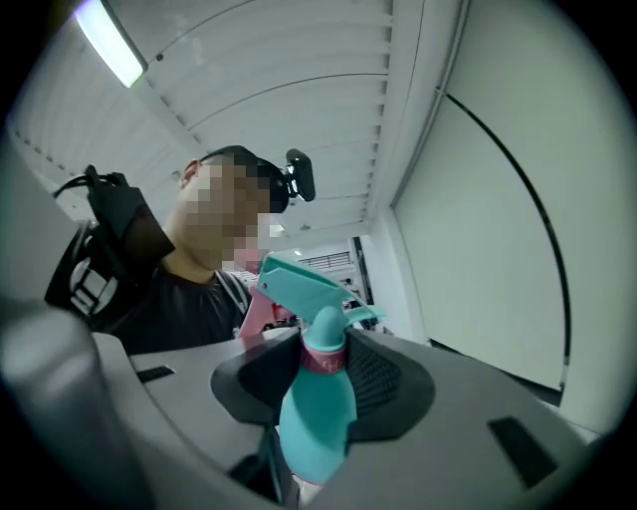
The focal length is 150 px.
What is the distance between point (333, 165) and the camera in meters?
1.757

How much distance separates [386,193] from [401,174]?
41.6cm

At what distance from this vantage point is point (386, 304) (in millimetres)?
2936

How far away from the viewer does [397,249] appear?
2100mm

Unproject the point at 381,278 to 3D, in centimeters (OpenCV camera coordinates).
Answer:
(126.0, 48.7, 303.9)

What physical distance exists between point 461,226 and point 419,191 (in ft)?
2.180

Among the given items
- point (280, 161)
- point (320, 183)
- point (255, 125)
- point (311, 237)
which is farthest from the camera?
point (311, 237)

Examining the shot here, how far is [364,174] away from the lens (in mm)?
1957

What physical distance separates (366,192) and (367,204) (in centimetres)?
31.3

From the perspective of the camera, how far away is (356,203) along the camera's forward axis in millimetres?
2646

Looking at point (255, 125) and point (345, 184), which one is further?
point (345, 184)

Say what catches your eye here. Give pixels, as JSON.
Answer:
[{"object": "pink collar", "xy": [323, 357]}]

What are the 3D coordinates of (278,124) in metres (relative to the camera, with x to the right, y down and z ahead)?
(-0.417, -1.246, 1.123)

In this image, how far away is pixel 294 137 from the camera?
1.305 meters

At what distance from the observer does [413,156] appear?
125.9 cm

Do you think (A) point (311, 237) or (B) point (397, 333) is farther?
(A) point (311, 237)

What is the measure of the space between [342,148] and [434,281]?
1839mm

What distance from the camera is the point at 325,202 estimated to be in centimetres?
250.5
